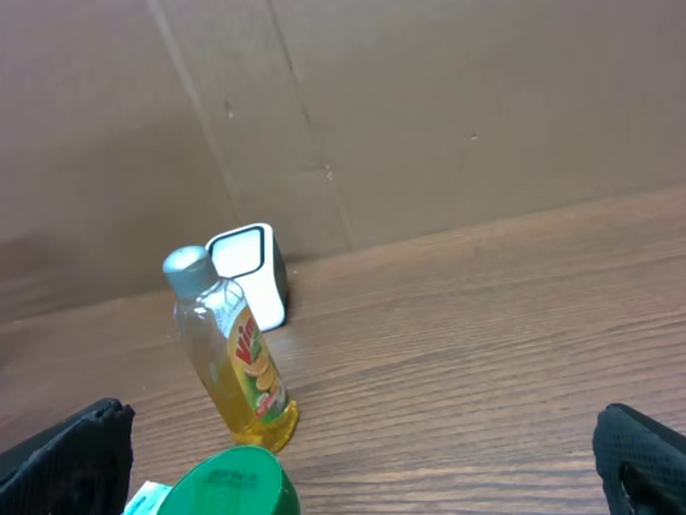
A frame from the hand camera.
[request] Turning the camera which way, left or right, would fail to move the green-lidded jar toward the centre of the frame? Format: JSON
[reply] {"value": "right"}
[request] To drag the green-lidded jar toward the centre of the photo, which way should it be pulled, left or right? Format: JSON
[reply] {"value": "right"}
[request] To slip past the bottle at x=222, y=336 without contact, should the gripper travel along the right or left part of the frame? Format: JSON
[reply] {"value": "right"}
